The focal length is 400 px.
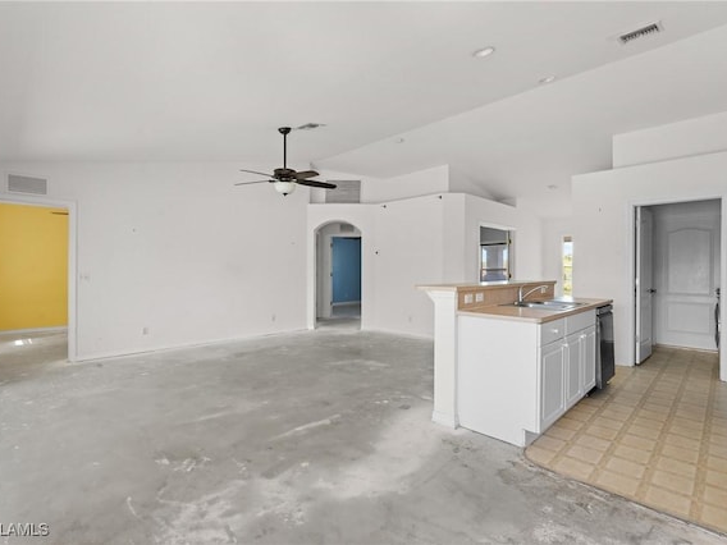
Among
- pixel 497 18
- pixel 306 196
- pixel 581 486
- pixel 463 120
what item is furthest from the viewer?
pixel 306 196

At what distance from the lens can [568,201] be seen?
8151mm

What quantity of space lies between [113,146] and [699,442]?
6.30 m

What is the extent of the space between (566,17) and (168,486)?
3921 mm

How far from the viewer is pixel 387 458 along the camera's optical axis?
8.49 feet

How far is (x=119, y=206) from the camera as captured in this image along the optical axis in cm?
560

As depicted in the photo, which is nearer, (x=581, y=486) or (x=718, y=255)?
(x=581, y=486)

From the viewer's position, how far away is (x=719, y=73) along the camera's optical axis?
373 cm

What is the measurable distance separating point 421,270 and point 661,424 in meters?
4.32

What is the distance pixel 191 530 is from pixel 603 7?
12.8ft

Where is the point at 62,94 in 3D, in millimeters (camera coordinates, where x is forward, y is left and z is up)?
(3106, 2319, 1375)

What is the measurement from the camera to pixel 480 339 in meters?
2.94

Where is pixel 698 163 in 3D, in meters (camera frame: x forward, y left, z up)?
(4.44, -3.78, 1.23)

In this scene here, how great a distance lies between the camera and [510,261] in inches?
329

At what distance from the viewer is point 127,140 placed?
4.57 metres

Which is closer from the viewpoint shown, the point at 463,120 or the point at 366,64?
the point at 366,64

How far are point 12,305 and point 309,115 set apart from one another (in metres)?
6.70

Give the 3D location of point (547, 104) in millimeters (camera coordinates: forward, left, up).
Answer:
(4564, -2119, 1942)

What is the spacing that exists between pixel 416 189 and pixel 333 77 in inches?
164

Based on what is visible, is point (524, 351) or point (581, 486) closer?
point (581, 486)

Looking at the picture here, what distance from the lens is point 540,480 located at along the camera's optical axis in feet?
7.55

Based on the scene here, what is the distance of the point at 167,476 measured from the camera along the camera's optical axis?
2404 mm

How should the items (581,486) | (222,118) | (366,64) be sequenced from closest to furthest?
1. (581,486)
2. (366,64)
3. (222,118)
